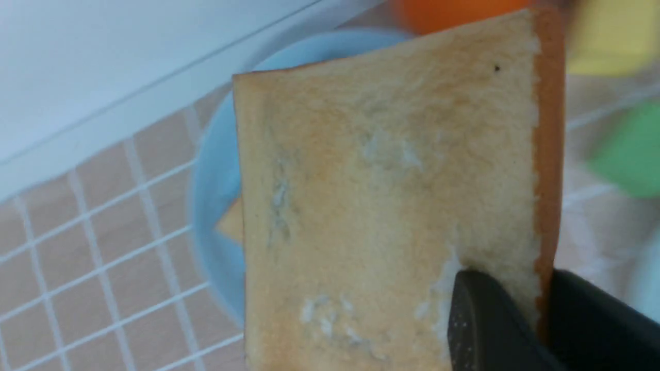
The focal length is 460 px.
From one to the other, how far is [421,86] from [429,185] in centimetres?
2.2

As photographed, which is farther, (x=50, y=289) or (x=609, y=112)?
(x=50, y=289)

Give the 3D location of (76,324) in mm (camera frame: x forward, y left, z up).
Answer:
(329, 180, -94)

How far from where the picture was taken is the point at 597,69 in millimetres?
252

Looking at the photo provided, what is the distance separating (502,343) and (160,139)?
0.29 m

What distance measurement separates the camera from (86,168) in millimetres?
335

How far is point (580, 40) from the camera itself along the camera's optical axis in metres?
0.23

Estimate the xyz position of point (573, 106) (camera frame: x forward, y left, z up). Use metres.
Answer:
(0.261, -0.134, 0.047)

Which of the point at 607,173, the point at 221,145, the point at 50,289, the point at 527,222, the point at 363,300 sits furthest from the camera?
the point at 50,289

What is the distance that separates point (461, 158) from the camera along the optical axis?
0.10 metres

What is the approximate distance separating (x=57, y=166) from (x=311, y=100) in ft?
0.97

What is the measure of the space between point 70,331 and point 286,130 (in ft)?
0.96

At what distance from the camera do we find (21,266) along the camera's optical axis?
1.125 ft

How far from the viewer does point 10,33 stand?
0.751ft

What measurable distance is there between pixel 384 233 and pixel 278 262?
0.107ft

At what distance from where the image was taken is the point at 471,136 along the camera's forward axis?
0.10 m

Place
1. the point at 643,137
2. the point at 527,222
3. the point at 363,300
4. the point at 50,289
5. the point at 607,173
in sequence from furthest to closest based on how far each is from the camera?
the point at 50,289 → the point at 607,173 → the point at 643,137 → the point at 363,300 → the point at 527,222

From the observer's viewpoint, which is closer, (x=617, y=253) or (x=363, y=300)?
(x=363, y=300)

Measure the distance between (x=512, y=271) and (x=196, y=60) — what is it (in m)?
0.27

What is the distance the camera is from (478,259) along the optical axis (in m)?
0.10

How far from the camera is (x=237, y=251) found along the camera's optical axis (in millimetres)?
301

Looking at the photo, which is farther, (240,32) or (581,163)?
(240,32)

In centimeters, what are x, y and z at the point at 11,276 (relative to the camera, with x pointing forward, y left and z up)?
(34.5, 23.7, -6.3)
